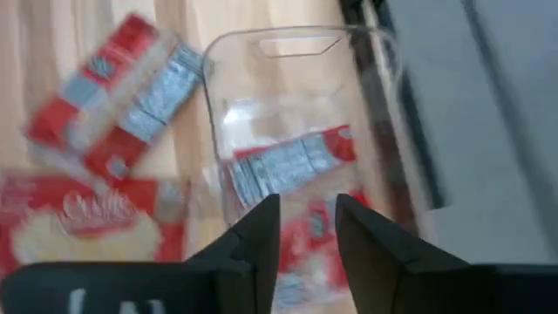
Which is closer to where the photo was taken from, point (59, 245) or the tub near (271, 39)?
That would be point (59, 245).
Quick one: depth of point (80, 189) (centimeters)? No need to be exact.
I'd estimate 26 centimeters.
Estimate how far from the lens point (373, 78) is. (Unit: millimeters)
Roughly 342 millimeters.
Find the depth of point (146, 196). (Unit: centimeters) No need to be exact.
It's roughly 27 centimeters from the lens.
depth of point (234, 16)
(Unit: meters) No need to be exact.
0.33 meters from the camera.
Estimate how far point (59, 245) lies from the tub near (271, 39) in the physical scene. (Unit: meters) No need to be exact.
approx 0.30 meters
